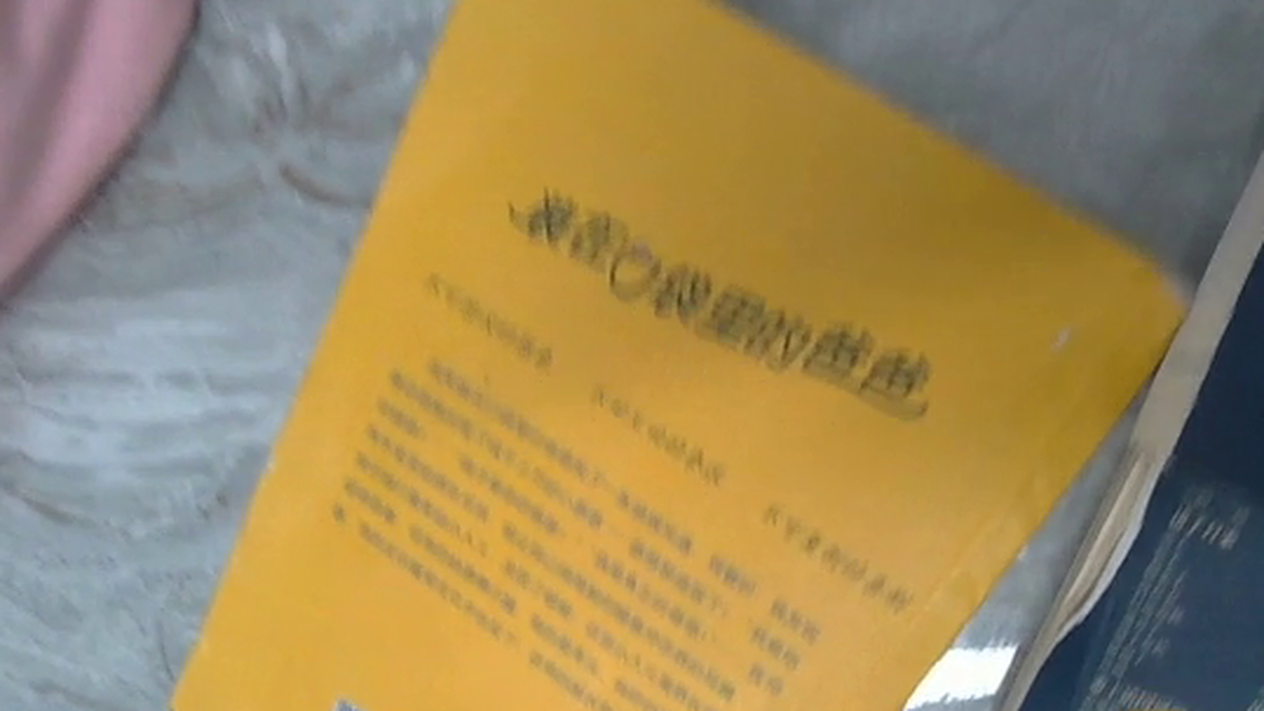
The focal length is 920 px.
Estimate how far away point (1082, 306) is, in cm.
15.2
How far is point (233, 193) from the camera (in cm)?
21.9
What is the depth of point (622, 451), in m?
0.18
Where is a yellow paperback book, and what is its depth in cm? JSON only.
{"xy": [704, 465], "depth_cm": 17.6}
